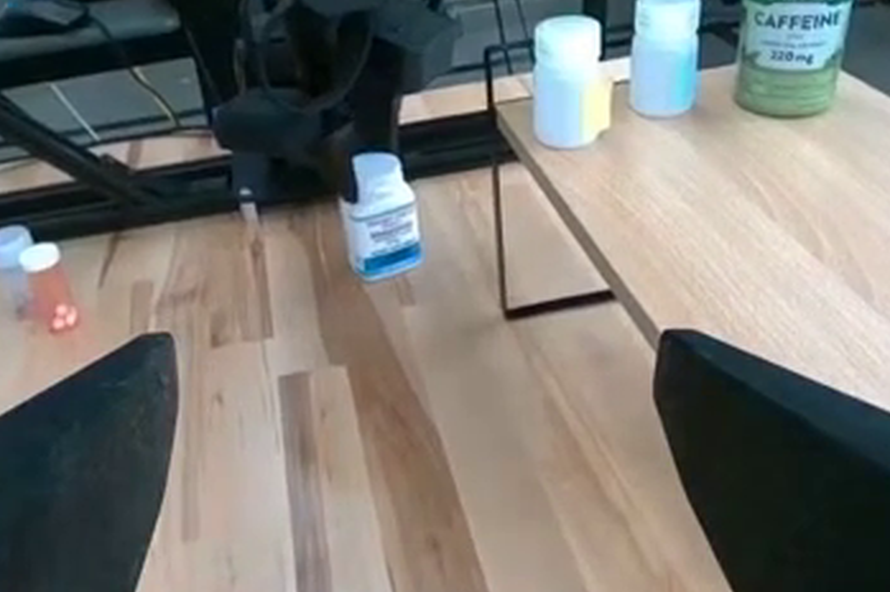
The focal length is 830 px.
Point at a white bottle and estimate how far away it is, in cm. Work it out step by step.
Position in the image: (381, 218)
Edge pixels: (370, 155), (388, 273)
Span in pixels = sqrt((388 - 370)^2 + (273 - 155)^2) = 119 px
Real span ≈ 8.6 cm
Depth = focal length * real span / span in pixels = 830 * 8.6 / 119 = 60.0 cm
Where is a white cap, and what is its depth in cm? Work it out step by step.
Position in the image: (666, 6)
Edge pixels: (636, 11), (700, 11)
Span in pixels = 700 - 636 = 64 px
Real span ≈ 3.0 cm
Depth = focal length * real span / span in pixels = 830 * 3.0 / 64 = 38.9 cm
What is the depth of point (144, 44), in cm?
99.1
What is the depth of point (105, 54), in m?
0.983
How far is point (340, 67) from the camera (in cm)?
48.8
